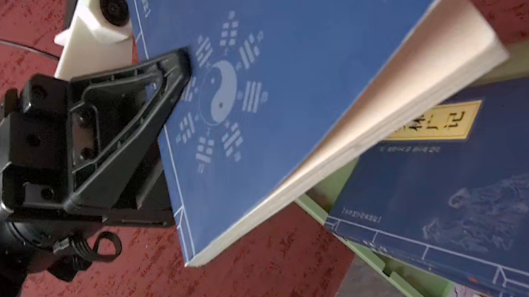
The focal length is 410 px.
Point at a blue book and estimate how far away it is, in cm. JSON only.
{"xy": [472, 196], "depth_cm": 25.4}
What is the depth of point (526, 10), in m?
0.534
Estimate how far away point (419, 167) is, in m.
0.309
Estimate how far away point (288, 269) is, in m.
0.781
